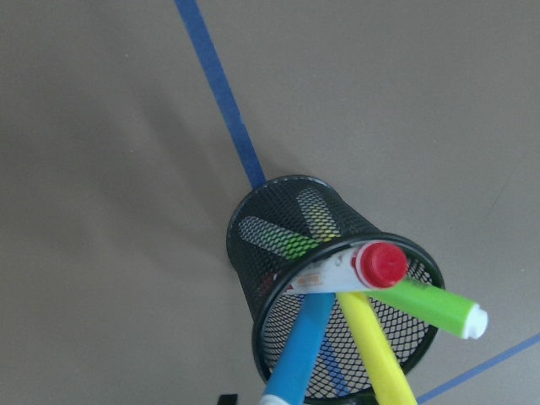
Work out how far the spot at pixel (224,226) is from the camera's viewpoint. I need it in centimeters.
24.0 cm.

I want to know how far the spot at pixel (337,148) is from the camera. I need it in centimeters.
24.1 cm.

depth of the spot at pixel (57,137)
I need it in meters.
0.199 m.

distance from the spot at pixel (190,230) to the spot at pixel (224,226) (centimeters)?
2.1 cm.

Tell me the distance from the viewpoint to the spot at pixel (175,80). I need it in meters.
0.204 m.

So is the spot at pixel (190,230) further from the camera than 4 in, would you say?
Yes.

